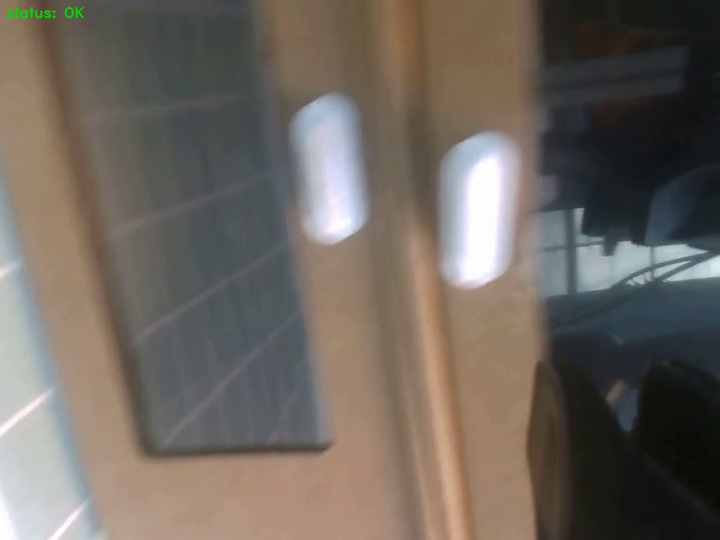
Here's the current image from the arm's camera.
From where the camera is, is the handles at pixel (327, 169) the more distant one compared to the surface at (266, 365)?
no
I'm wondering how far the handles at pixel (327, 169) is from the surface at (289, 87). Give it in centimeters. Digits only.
2.5
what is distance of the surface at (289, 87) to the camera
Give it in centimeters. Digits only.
19.3
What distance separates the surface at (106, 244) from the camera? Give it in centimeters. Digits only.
23.1
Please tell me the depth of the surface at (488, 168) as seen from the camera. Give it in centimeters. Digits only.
18.2
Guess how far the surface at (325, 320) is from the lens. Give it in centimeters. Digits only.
21.4
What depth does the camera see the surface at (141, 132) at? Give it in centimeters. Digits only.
22.0
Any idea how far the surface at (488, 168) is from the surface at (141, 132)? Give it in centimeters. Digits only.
11.2
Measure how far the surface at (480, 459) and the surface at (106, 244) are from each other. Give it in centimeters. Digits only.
14.3
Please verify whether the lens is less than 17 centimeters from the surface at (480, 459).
no
